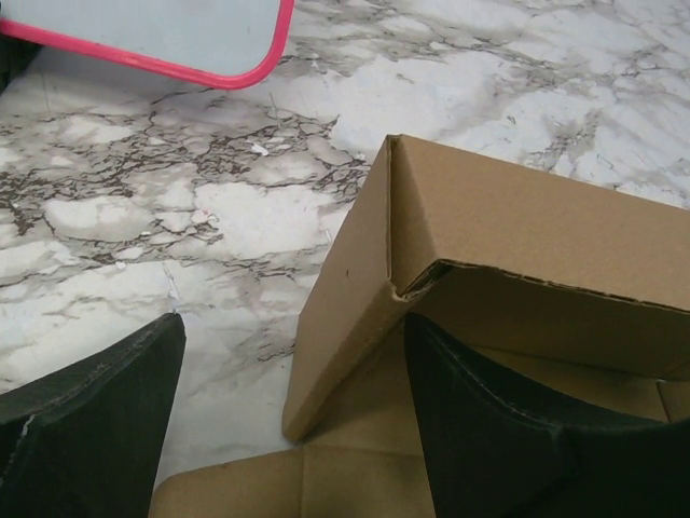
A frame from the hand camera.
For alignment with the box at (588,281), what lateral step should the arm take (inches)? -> Right by 2.6 in
